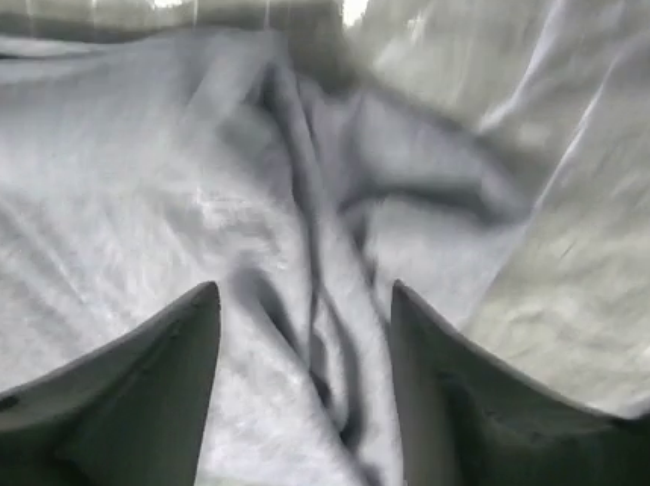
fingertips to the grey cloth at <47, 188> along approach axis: 0.06 metres.
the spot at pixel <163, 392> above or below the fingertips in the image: Below.
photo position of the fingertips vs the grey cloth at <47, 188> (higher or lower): Lower.
